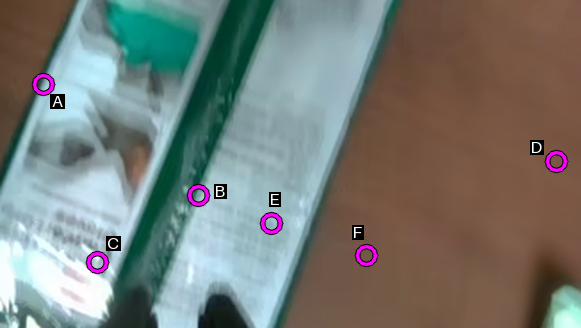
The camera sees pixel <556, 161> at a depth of twenty-nine centimetres.
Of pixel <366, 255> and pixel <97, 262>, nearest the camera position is pixel <97, 262>.
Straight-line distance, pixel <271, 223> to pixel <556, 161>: fourteen centimetres.
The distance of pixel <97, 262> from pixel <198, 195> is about five centimetres.
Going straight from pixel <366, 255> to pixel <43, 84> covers sixteen centimetres.
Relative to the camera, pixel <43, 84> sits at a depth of twenty-four centimetres.
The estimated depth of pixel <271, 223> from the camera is twenty-five centimetres.
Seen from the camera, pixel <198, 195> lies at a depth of twenty-five centimetres.
